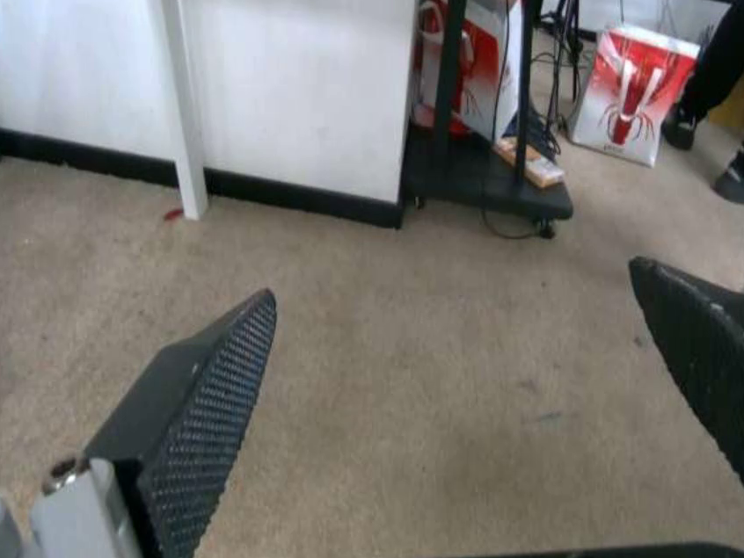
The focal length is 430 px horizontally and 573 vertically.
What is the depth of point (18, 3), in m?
0.784
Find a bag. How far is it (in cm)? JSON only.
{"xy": [641, 67], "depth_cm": 131.6}
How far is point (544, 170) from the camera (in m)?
1.051
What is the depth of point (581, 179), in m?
1.284
